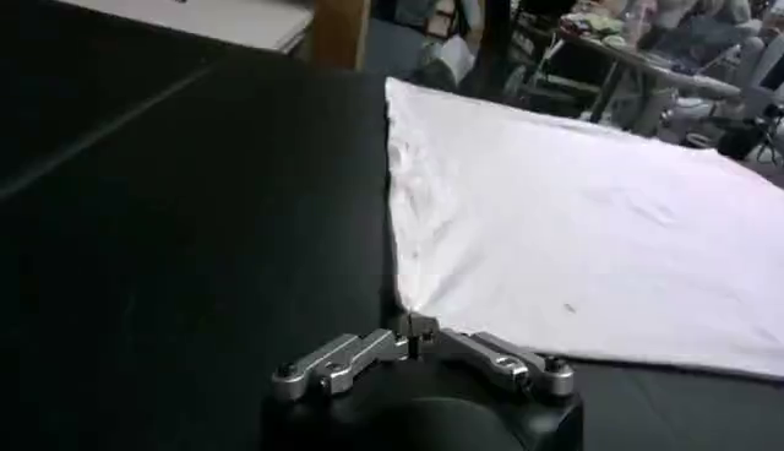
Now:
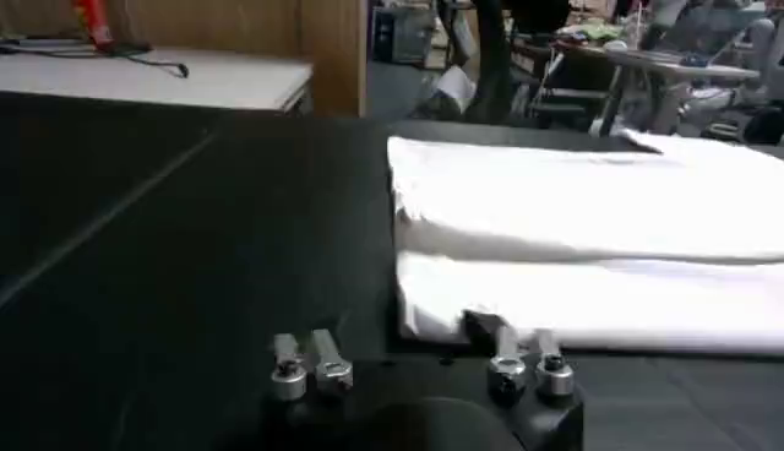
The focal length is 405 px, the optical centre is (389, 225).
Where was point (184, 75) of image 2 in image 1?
[184, 0]
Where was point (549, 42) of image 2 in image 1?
[552, 26]
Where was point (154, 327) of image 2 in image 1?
[156, 230]
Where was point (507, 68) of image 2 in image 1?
[508, 45]
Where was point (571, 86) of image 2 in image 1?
[566, 75]
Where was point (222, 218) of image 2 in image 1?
[219, 146]
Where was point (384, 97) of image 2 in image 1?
[380, 56]
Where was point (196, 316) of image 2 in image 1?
[194, 226]
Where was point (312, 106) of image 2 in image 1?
[311, 54]
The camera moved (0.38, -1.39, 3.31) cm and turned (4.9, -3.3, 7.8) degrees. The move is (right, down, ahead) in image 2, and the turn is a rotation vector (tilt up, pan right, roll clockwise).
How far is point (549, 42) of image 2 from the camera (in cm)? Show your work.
In image 1: (552, 26)
Lens distortion: small
With the camera's turn undone = (552, 26) rotated by (-4.9, 3.3, -7.8) degrees = (547, 42)
Shift in x = 547 - 549 = -2 px, too small to triangulate
Depth by eye ~ 217.8 cm
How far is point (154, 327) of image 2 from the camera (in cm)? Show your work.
In image 1: (156, 230)
Lens distortion: small
With the camera's turn undone = (156, 230) rotated by (-4.9, 3.3, -7.8) degrees = (189, 293)
Shift in x = 189 - 154 = 35 px
Pixels from centre = 189 - 389 = -200 px
Depth = (focal length * move right - pixels from centre * move ahead) / shift = (405 * 0.38 - (-200) * 3.31) / 35 = (153.9 - (-662)) / 35 = 815.9 / 35 = 23.3 cm
